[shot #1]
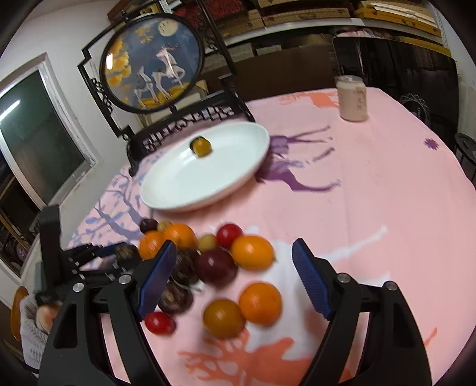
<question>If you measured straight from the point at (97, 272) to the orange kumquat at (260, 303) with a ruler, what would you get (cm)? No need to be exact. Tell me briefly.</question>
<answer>Estimated: 19cm.</answer>
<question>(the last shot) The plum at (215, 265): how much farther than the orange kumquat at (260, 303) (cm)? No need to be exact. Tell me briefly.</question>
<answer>Roughly 4cm farther from the camera.</answer>
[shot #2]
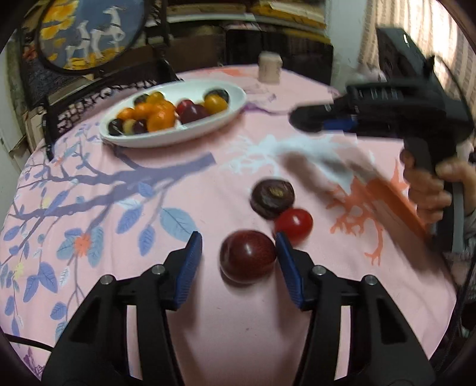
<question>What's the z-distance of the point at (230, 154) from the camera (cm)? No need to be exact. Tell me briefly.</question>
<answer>I'd estimate 22cm.</answer>
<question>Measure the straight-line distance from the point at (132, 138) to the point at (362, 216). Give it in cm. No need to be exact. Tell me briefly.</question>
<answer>approx 27cm</answer>
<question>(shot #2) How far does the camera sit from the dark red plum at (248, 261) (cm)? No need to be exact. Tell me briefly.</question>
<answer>It's roughly 10cm from the lens.</answer>
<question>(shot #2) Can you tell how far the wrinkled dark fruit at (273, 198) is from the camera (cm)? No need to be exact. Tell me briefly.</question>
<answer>Approximately 15cm.</answer>
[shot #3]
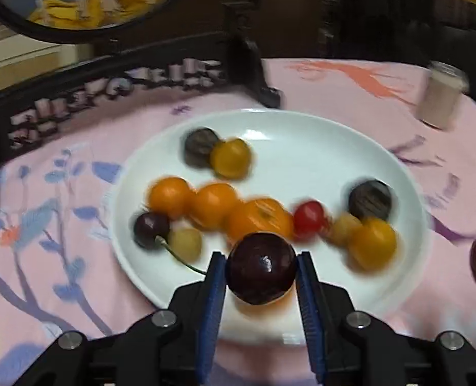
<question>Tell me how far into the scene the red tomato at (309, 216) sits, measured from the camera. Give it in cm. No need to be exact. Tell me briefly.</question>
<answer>It's 22cm away.</answer>
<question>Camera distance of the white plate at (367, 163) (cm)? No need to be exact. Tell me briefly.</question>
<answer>Depth: 29cm.</answer>
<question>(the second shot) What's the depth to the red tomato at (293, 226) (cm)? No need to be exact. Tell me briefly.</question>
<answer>Its depth is about 13cm.</answer>
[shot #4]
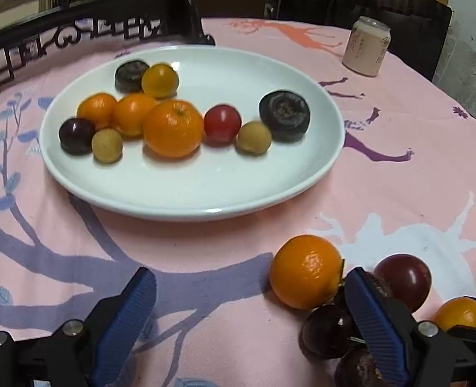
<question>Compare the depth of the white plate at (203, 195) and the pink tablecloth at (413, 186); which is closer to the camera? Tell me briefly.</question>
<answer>The white plate is closer.</answer>
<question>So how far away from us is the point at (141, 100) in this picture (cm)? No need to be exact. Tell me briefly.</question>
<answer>21cm.</answer>
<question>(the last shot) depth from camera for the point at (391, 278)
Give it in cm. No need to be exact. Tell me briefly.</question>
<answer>14cm from the camera.</answer>
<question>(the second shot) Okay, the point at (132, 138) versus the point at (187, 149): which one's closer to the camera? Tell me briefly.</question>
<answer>Closer: the point at (132, 138)</answer>
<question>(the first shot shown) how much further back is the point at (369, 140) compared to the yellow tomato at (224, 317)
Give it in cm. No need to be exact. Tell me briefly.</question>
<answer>Estimated 12cm.</answer>
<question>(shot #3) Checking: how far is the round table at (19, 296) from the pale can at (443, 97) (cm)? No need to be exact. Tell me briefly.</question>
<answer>I'd say 54cm.</answer>
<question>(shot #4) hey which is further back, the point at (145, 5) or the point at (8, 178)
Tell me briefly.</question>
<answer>The point at (145, 5) sits farther back.</answer>
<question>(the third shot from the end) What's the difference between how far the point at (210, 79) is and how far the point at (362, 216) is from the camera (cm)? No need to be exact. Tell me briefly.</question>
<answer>Estimated 31cm.</answer>
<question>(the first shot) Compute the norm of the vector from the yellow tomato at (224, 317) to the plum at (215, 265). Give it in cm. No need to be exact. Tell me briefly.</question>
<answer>Close to 5cm.</answer>
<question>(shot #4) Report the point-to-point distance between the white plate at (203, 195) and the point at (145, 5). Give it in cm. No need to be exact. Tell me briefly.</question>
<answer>Somewhere around 33cm.</answer>
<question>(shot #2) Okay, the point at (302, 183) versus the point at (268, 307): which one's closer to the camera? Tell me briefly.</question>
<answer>Going with the point at (268, 307).</answer>
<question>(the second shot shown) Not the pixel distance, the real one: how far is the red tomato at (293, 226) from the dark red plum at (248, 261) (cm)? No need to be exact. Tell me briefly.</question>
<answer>5cm</answer>
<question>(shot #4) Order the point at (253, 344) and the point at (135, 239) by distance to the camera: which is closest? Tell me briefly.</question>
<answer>The point at (253, 344) is nearer the lens.</answer>
